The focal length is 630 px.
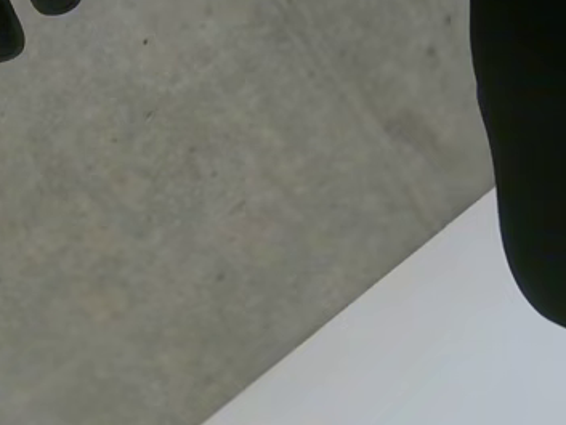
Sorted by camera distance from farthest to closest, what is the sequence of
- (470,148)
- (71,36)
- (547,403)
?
(470,148) > (71,36) > (547,403)

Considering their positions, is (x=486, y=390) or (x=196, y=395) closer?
(x=486, y=390)

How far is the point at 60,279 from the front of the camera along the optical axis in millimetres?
556

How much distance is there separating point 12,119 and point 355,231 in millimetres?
338

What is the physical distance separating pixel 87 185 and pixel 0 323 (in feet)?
0.47

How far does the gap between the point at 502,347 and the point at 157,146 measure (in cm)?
33.8

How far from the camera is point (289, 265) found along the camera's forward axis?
0.61 meters

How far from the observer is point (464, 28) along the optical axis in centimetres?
65.9

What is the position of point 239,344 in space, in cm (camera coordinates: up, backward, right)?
(-12.5, -59.9, -4.2)

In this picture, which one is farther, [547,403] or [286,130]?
[286,130]

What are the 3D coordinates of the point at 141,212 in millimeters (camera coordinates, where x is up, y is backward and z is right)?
(0, -574, -130)

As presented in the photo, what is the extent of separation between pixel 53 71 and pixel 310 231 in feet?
0.92

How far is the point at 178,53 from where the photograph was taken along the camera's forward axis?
22.90 inches

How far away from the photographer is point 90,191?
0.56 metres

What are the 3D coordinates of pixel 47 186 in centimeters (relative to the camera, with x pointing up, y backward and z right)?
(2.3, -55.2, -21.1)

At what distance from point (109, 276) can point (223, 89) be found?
205mm

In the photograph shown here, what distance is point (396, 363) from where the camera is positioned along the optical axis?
47.4 cm

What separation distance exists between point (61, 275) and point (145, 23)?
243 mm

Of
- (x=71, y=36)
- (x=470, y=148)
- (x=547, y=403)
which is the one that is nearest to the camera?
(x=547, y=403)

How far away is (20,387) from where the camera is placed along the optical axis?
54.8cm

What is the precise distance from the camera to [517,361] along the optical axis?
1.294 feet

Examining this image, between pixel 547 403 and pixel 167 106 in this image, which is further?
pixel 167 106

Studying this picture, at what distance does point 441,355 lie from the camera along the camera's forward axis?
1.474 feet
